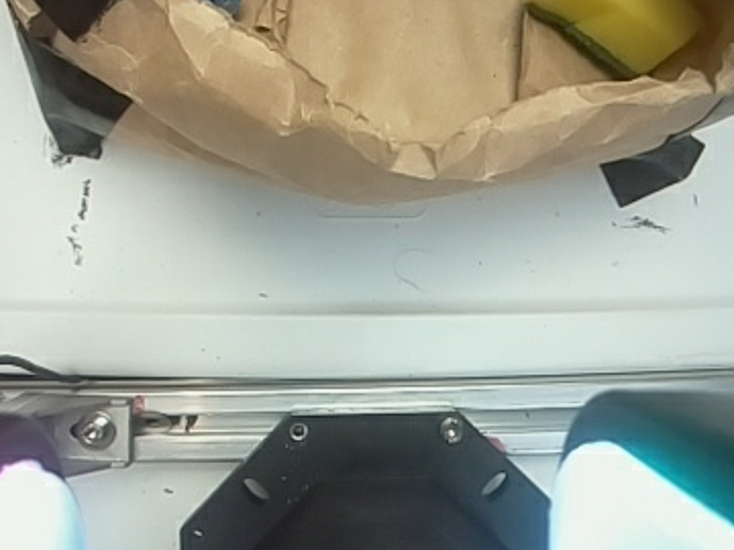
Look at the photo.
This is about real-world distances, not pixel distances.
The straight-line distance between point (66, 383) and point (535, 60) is 0.234m.
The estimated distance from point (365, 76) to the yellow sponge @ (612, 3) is 0.099m.
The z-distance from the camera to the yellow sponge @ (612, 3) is 0.255m.
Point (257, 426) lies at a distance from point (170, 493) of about 0.046m.
